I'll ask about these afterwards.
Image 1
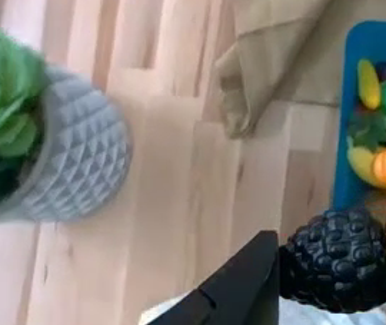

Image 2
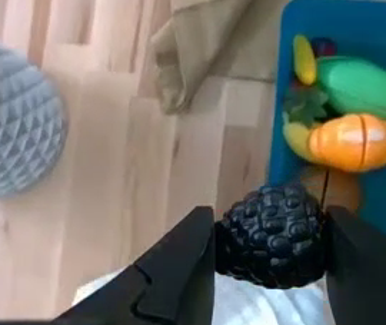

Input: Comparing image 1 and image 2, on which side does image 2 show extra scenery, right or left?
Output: right
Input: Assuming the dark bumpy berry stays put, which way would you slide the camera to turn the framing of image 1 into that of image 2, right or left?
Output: right
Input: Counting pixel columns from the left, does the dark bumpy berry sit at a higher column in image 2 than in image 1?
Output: no
